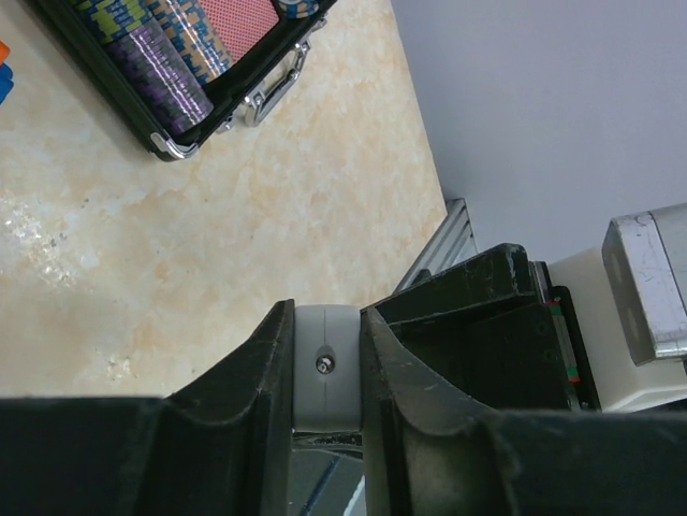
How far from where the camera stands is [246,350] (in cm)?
10.2

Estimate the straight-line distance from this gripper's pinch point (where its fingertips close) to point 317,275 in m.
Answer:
0.342

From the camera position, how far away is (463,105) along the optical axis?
76.0 cm

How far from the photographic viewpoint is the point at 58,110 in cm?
28.0

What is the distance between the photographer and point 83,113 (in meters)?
0.294

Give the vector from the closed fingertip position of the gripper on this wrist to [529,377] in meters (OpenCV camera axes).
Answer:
(0.076, 0.026, 0.027)

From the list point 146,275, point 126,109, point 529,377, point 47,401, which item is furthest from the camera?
point 146,275

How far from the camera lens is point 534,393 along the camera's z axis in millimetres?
174

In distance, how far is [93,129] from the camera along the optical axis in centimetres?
29.9

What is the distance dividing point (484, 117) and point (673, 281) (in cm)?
67.5

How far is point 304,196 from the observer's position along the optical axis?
0.478 metres

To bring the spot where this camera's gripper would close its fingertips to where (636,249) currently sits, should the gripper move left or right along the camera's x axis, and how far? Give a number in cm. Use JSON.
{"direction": "right", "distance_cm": 9.2}

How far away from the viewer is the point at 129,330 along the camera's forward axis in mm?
314

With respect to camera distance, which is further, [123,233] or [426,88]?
[426,88]

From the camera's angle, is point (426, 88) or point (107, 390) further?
point (426, 88)

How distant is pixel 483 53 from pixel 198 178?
1.741 feet

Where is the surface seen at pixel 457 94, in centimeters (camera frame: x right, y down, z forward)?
(18.4, -26.5, 75.5)

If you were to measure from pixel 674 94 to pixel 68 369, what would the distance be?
29.56 inches

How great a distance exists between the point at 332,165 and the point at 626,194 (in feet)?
1.573

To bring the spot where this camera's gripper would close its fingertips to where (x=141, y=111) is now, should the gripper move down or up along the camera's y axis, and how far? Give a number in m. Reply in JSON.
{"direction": "up", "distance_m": 0.114}

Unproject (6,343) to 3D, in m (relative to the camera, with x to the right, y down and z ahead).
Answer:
(-0.190, 0.048, 0.252)

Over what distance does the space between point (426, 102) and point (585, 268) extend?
2.172 ft

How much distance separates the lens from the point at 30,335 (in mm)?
263

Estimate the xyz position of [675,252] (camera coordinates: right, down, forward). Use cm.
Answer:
(9.5, -0.2, 13.5)

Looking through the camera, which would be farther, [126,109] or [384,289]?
[384,289]

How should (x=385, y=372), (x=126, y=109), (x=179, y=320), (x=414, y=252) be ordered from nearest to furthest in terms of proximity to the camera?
(x=385, y=372), (x=126, y=109), (x=179, y=320), (x=414, y=252)

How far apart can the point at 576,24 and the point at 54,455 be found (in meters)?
0.761
